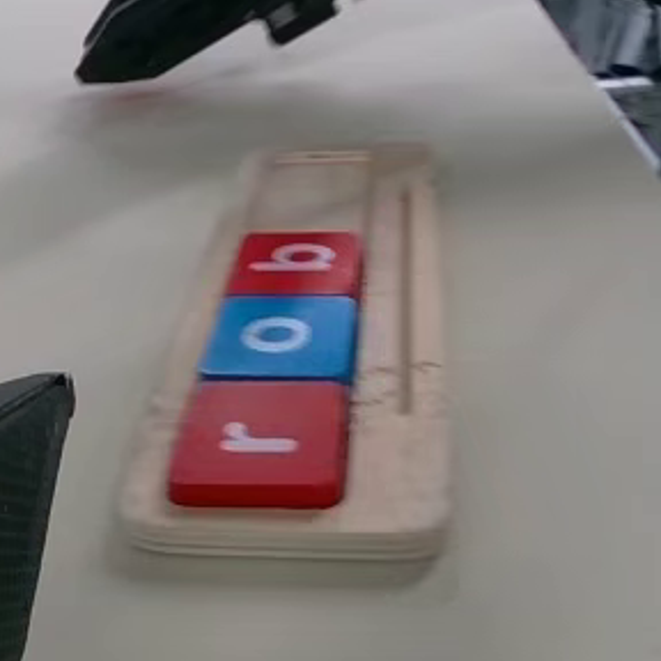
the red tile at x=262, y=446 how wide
32 mm

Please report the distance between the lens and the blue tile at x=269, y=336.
197 mm

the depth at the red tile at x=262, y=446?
168 mm

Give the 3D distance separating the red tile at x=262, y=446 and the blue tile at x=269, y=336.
36 mm

